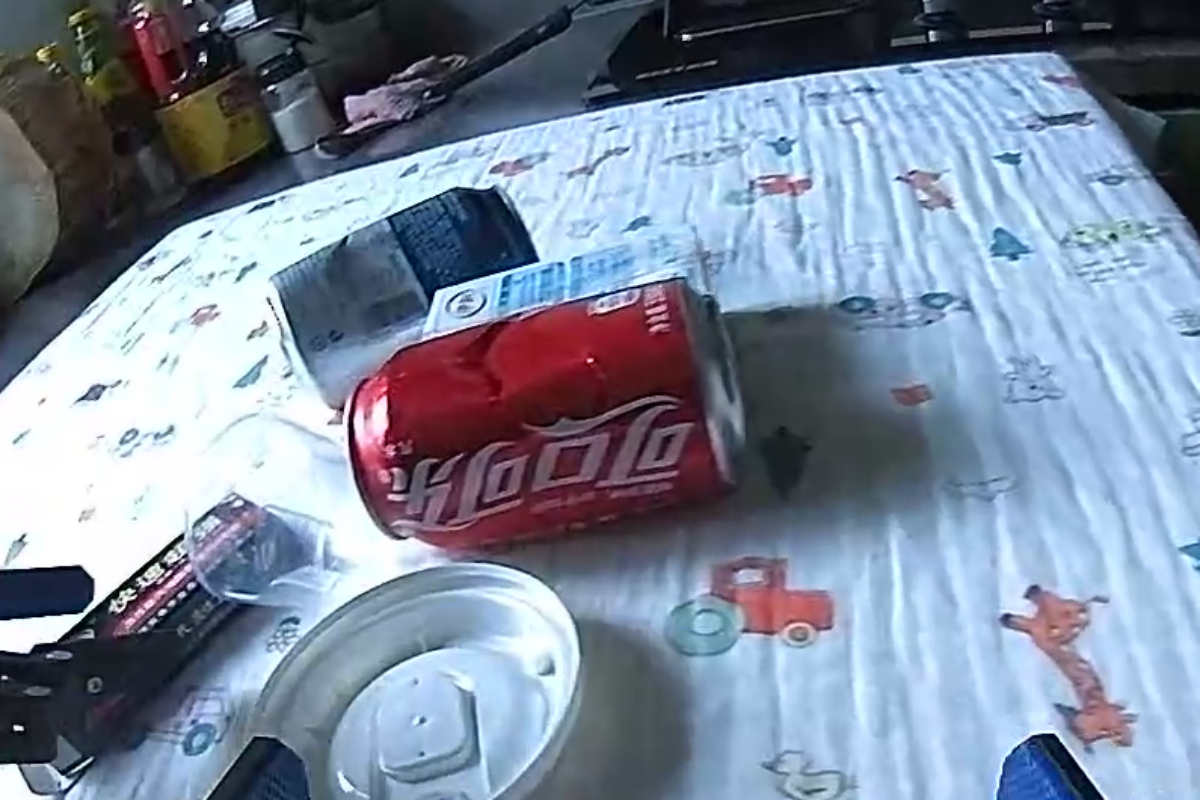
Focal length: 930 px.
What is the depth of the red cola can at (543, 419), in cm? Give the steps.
True span ~ 6.8 cm
Edge pixels: (518, 314), (572, 534)
Apparent span = sqrt((572 - 518)**2 + (534 - 314)**2) = 227 px
Depth = focal length * true span / apparent span = 930 * 6.8 / 227 = 27.9 cm
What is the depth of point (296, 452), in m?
0.381
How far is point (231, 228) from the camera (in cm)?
71.3
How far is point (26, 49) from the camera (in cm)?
87.1
